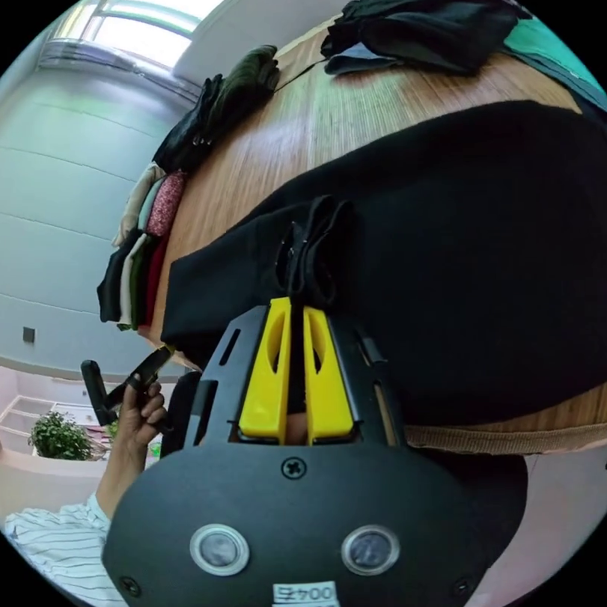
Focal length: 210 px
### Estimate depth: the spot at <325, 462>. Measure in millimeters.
45 mm

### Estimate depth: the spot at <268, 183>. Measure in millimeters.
364 mm

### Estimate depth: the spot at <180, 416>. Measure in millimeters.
377 mm

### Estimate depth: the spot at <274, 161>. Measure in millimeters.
371 mm

